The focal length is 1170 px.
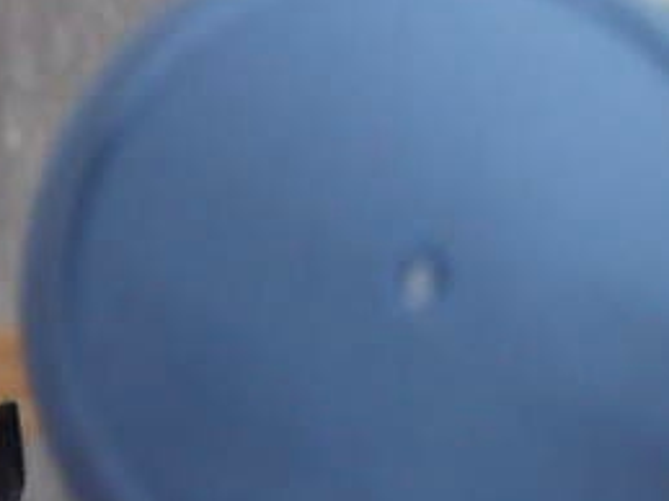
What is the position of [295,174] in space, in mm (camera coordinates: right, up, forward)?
(-3, 6, 90)

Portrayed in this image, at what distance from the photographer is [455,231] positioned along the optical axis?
0.292 ft

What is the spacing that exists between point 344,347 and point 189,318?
12 mm

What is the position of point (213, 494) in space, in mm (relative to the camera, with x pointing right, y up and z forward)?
(-9, -17, 86)

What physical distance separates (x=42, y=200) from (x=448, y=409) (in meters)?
0.03

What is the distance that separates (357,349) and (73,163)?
0.03 meters

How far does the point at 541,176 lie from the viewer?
0.09 metres

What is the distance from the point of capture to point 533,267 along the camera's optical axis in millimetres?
88

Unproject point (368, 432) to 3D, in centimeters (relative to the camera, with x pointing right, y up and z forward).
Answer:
(0.2, -1.3, 8.6)

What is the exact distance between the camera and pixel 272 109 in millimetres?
91

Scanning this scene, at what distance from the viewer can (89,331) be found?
0.289 ft

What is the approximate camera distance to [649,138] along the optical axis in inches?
3.54

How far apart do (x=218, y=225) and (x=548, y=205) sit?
25 mm

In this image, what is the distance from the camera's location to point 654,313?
87mm

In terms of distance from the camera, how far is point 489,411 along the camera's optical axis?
86 mm

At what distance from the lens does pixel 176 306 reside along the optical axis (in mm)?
88
